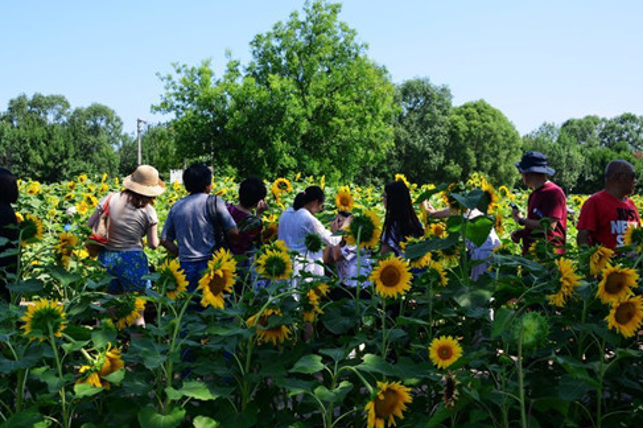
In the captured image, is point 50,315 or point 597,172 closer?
point 50,315

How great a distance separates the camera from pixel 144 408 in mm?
2151

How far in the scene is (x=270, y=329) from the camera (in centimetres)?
256

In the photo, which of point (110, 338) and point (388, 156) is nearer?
point (110, 338)

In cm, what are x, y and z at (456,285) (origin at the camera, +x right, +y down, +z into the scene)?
(48, 26, 252)

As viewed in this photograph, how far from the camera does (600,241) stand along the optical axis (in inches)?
187

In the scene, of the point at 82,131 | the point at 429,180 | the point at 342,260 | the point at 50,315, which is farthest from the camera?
the point at 82,131

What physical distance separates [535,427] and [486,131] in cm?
5926

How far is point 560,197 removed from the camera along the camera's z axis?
5.16 m

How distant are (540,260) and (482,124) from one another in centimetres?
5856

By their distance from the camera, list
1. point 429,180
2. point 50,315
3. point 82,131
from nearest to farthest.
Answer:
1. point 50,315
2. point 429,180
3. point 82,131

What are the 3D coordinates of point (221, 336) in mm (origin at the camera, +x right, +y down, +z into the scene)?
(-344, 418, 2382)

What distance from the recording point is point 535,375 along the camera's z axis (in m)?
2.36

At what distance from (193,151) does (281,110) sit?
4.86 meters

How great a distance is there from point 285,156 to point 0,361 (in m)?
27.9

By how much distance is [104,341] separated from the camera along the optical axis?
2.27m

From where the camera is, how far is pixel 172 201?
10.2 meters

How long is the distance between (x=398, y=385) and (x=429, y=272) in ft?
1.70

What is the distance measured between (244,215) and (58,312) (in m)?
2.59

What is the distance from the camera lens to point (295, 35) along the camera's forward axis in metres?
33.4

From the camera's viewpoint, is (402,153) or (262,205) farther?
(402,153)

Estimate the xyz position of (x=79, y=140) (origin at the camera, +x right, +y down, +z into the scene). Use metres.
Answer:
(-24.69, -7.49, 70.67)

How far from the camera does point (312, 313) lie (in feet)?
8.34
